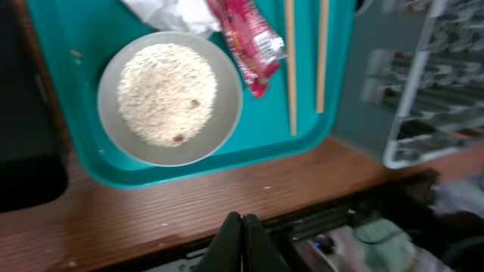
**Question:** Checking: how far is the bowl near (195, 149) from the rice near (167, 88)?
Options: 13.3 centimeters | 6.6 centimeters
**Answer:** 6.6 centimeters

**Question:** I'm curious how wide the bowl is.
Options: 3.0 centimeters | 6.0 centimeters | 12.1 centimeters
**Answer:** 12.1 centimeters

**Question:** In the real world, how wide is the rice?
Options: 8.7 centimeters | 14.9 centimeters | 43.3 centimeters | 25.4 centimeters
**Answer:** 8.7 centimeters

